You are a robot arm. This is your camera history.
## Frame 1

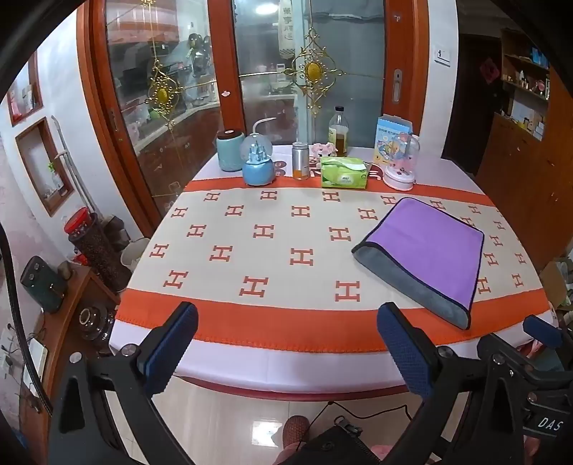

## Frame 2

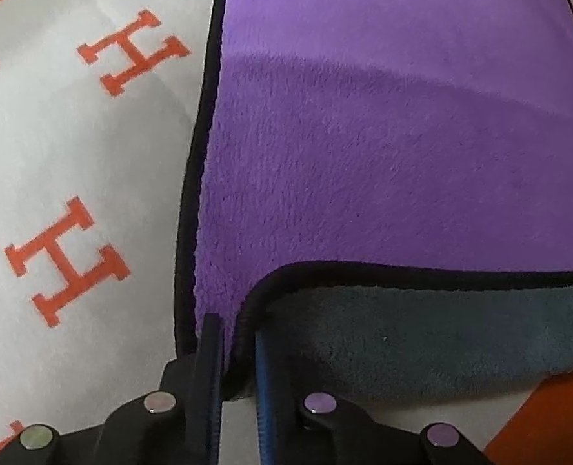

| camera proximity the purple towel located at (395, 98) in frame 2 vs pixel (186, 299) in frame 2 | pixel (186, 299) in frame 2 |
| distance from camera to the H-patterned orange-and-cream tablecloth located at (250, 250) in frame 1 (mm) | 475 |
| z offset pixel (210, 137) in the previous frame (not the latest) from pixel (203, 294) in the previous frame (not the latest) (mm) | 556 |
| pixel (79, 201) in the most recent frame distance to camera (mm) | 160 |
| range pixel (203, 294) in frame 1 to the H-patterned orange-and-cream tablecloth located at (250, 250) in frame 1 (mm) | 140 |
